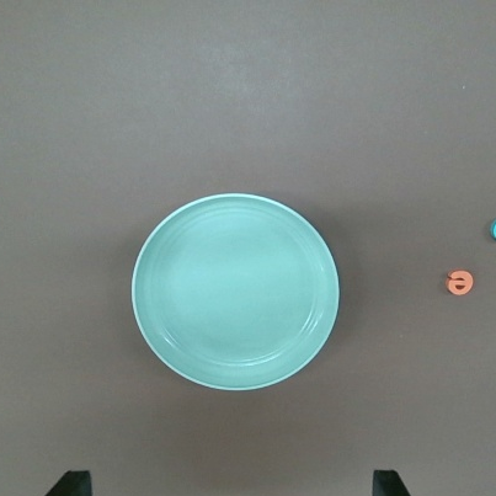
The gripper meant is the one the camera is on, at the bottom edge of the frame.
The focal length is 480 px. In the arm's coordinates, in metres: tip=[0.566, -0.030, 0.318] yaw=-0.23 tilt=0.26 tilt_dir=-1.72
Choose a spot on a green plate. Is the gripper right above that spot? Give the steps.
Green plate: pixel (235, 292)
Spot straight below the gripper: (244, 254)
Offset right in the image ≈ -0.011 m
Offset up in the image ≈ -0.038 m
Image right, in the arm's axes = (cos(yaw), sin(yaw)) = (cos(-0.23), sin(-0.23)) = (0.974, -0.228)
Image up, in the arm's axes = (-sin(yaw), cos(yaw)) = (0.228, 0.974)
Move = offset right * image right + offset up * image up = -0.011 * (0.974, -0.228) + (-0.038) * (0.228, 0.974) = (-0.019, -0.035) m
New position = tip + move = (0.566, -0.030) + (-0.019, -0.035) = (0.547, -0.065) m
Length of the move = sqrt((-0.019)^2 + (-0.035)^2) = 0.040 m
Lined up (within 0.02 m)? 0.040 >= 0.02, so no
